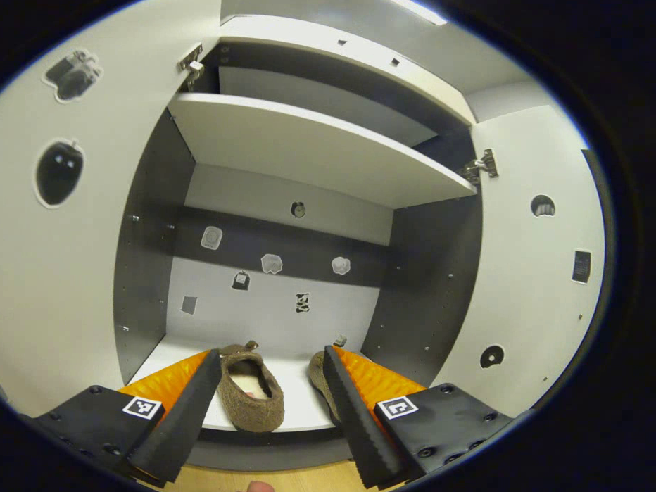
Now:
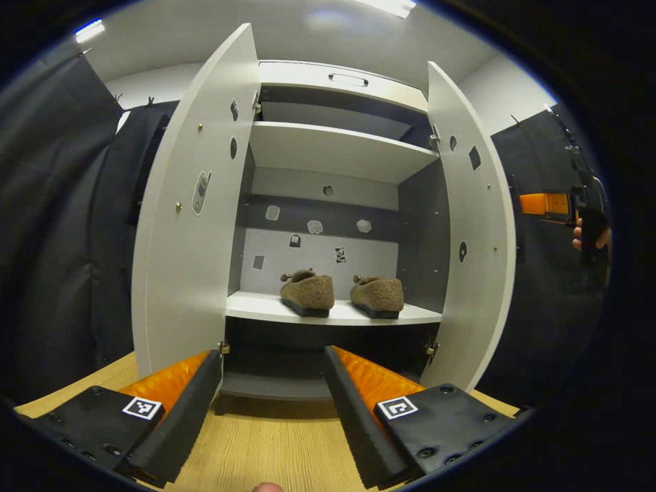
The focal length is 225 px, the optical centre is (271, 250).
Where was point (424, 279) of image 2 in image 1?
[408, 347]
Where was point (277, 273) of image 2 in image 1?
[212, 322]
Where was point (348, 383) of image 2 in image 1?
on the gripper
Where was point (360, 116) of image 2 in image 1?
[373, 107]
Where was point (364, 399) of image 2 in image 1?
on the gripper
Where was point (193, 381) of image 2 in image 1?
on the gripper
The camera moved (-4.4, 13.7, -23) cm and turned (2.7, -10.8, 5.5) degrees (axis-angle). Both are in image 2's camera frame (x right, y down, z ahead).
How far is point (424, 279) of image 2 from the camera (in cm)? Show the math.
Match in image 1: (408, 347)
Lens distortion: too large to triangulate
Depth ≈ 55.8 cm
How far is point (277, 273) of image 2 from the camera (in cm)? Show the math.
Match in image 1: (212, 322)
Lens distortion: too large to triangulate
Depth ≈ 72.8 cm
